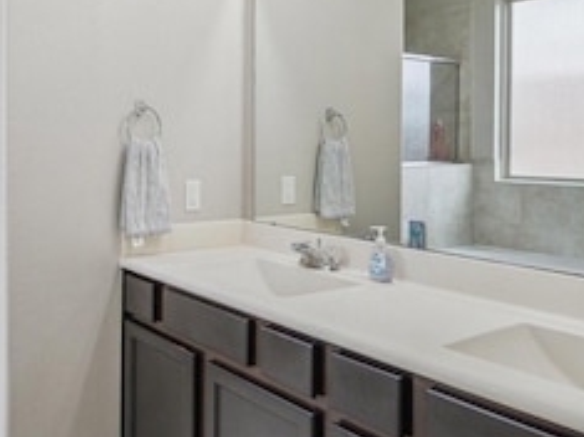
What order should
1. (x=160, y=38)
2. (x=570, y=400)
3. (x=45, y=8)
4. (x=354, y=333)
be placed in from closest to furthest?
(x=570, y=400) < (x=354, y=333) < (x=45, y=8) < (x=160, y=38)

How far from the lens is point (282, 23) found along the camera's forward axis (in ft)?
7.91

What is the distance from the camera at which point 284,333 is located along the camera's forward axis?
1.70 metres

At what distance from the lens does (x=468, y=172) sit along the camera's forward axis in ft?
6.63

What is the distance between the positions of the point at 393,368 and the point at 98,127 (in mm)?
1195

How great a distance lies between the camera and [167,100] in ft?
7.48

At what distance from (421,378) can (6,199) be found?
1.26 meters

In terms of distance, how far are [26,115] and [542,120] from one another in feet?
4.79

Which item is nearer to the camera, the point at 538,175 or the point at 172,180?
the point at 538,175

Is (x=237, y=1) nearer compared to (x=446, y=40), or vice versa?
(x=446, y=40)

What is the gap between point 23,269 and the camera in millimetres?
1941

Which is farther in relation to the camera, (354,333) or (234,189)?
(234,189)

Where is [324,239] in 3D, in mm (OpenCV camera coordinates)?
(80, 61, 2338)

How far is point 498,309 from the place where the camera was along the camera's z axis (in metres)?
1.86

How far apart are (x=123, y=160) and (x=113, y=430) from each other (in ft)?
3.13

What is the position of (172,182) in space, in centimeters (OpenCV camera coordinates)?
(-45, -13, 234)

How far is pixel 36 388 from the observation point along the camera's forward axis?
2.04m

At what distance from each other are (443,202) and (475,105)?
0.95 feet

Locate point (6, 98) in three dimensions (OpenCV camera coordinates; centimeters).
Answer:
(-89, -37, 183)

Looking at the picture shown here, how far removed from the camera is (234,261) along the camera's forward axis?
2332 millimetres

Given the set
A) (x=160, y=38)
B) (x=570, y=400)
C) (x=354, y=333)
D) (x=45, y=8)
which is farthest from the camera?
(x=160, y=38)

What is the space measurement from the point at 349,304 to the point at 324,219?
566 mm

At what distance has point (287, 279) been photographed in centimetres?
225
